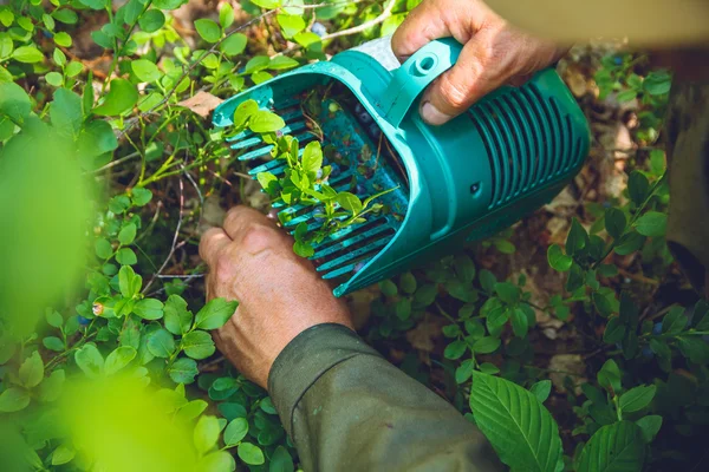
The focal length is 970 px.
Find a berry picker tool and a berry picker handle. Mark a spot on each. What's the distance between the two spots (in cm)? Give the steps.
Berry picker tool: pixel (416, 155), depth ≈ 52.4 cm
Berry picker handle: pixel (417, 77), depth ≈ 51.0 cm
Difference in the image plane ≈ 4.0 cm
Depth difference = 52.4 − 51.0 = 1.4 cm
Distance = √(difference in the image plane² + depth difference²) = √(4.0² + 1.4²) = 4.2 cm
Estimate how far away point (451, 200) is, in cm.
53.6
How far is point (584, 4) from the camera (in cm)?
34.6
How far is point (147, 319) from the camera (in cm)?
51.4
